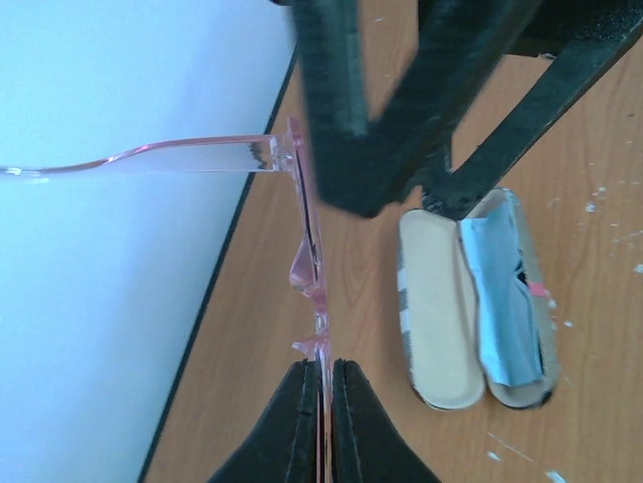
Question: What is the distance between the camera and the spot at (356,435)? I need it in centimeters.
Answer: Approx. 6.2 centimeters

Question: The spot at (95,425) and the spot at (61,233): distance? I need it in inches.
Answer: Approx. 8.1 inches

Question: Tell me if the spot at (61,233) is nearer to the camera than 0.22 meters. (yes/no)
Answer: No

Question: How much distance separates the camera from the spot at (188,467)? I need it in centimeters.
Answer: Approx. 40.3 centimeters

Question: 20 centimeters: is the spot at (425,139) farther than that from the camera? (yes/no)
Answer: No

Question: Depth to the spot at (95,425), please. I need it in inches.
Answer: Approx. 16.4 inches

